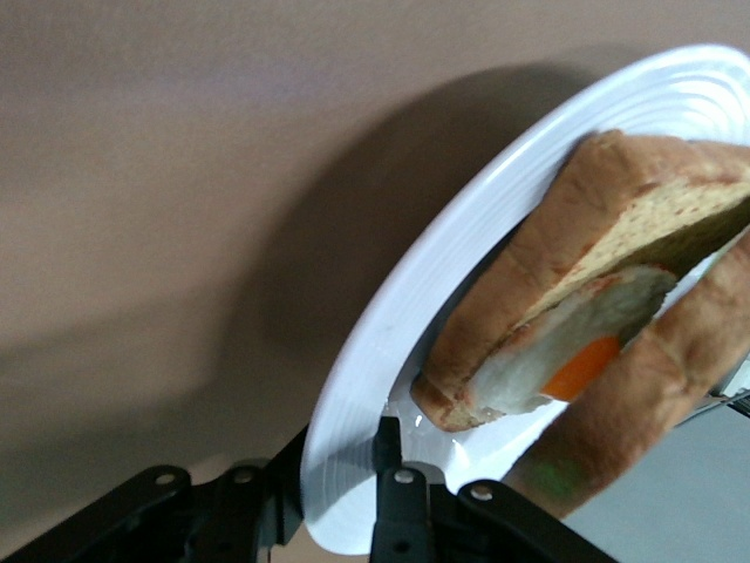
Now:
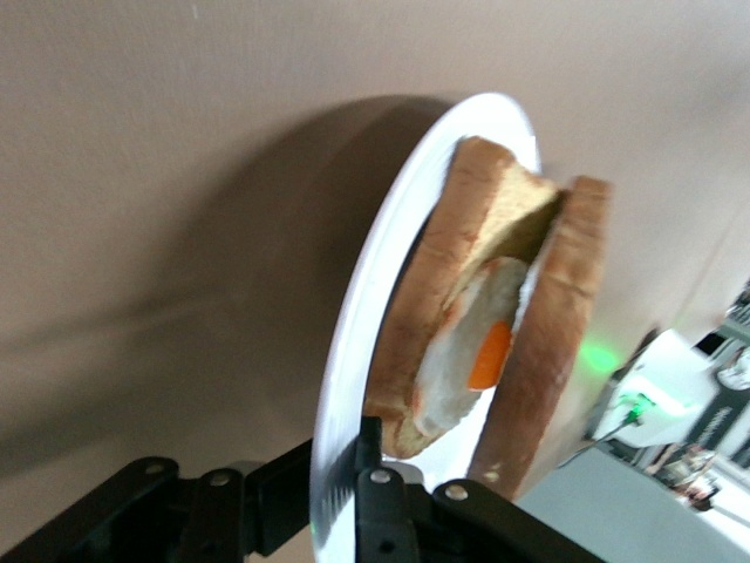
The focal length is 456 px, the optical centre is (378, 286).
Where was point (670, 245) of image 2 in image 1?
out of view
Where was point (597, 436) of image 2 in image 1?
[729, 392]
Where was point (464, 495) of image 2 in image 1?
on the gripper
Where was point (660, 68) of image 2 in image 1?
out of view
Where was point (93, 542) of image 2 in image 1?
on the gripper
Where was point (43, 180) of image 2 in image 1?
out of view
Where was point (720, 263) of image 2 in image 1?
out of view
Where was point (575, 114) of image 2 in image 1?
out of view
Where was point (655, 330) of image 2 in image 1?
out of view
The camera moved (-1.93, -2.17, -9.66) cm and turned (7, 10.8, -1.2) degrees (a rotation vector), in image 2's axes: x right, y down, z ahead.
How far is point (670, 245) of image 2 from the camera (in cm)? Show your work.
In image 1: out of view, so can't triangulate
Depth by eye ≈ 53.6 cm
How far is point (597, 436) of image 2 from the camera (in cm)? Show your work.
In image 1: (729, 392)
Lens distortion: small
Without the rotation = (729, 392) rotated by (-7, -10.8, 1.2) degrees = (615, 443)
Parallax in x = 615 - 597 = 18 px
Pixels from centre = 615 - 378 = 237 px
Depth = (focal length × move right - pixels from centre × move ahead) / parallax = (456 × (-1.93) - 237 × (-9.66)) / 18 = (-880.08 - (-2289.42)) / 18 = 1409.34 / 18 = 78.3 cm
